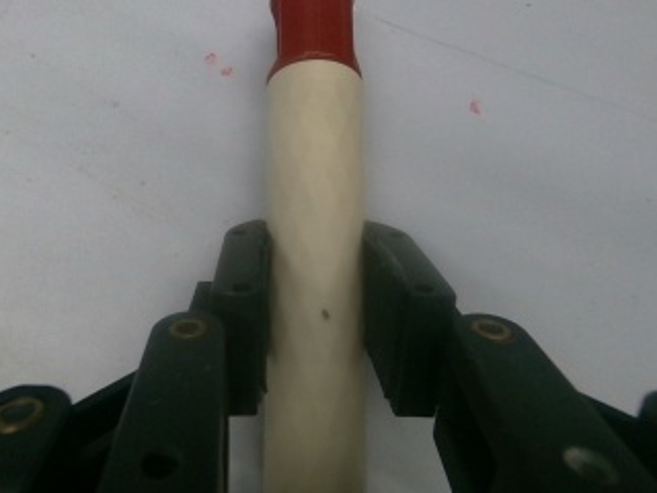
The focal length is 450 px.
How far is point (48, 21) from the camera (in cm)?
12.7
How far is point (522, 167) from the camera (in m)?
0.12
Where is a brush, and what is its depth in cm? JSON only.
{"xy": [315, 206], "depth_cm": 8.9}
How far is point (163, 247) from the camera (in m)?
0.11
